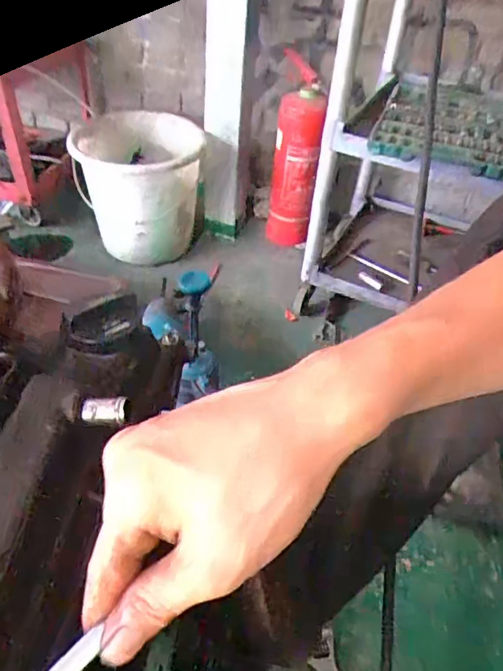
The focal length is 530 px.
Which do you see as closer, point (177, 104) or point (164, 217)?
point (164, 217)

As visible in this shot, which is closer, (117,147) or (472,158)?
(472,158)

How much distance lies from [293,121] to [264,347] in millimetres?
639

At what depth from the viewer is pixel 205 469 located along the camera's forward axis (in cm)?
18.3

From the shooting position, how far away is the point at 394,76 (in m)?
1.471

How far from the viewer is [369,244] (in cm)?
143.8

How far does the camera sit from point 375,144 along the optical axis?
103.0cm

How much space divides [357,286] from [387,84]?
59.8 cm

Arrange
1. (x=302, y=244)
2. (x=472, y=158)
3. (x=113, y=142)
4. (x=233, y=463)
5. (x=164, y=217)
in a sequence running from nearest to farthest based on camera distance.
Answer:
(x=233, y=463) → (x=472, y=158) → (x=164, y=217) → (x=113, y=142) → (x=302, y=244)

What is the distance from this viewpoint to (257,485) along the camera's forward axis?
0.599 ft

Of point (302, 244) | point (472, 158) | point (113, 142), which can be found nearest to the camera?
point (472, 158)

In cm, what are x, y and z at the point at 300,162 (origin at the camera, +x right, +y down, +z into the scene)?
(13.6, -47.7, 147.2)

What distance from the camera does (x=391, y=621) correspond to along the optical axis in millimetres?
828

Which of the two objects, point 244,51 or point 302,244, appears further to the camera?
point 302,244

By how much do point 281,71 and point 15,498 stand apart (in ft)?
4.776

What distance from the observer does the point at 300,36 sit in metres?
1.433

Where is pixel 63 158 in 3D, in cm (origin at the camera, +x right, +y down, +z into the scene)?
(-51.0, -47.7, 144.5)

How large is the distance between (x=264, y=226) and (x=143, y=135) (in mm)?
438

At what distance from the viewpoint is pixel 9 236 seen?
144.4 centimetres

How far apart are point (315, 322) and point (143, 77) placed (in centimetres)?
81.8

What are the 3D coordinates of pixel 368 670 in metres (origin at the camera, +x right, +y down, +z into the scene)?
(0.168, 0.481, 0.767)

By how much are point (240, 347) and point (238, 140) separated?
1.818 feet

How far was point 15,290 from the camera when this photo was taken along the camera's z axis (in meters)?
1.275
